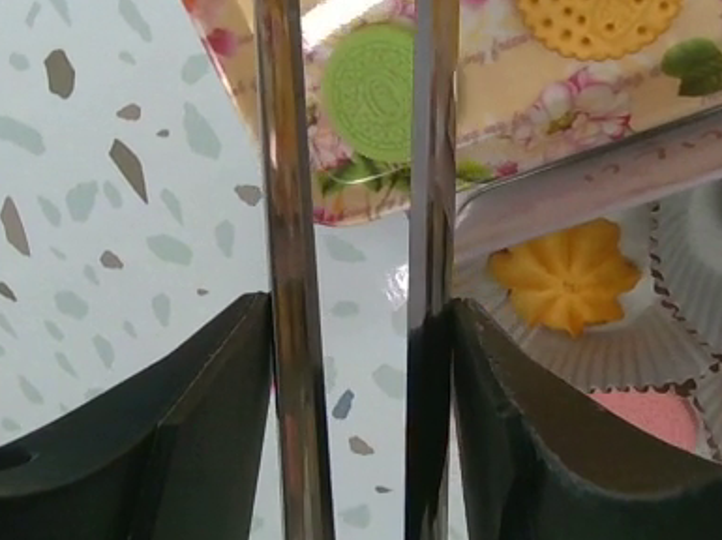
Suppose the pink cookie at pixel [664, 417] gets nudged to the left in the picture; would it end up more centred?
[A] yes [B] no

A

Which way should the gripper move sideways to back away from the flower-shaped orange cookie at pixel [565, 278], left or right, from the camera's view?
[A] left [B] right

A

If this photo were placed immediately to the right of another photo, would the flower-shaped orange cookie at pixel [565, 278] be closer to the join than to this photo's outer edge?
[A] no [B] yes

A

